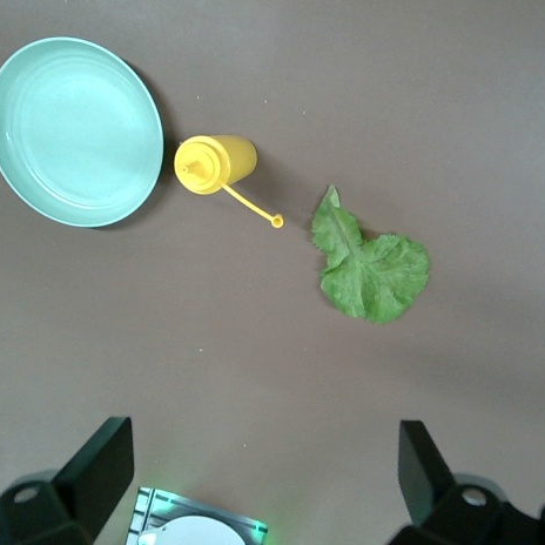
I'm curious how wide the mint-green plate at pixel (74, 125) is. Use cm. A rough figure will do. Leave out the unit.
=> 20
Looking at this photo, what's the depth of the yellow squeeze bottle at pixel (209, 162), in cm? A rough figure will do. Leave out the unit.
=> 36
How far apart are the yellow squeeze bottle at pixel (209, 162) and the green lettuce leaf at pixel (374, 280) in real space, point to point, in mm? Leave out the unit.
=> 248
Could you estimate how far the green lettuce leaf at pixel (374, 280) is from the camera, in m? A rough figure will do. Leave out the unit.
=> 0.53
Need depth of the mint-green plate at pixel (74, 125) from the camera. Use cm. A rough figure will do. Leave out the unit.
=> 51
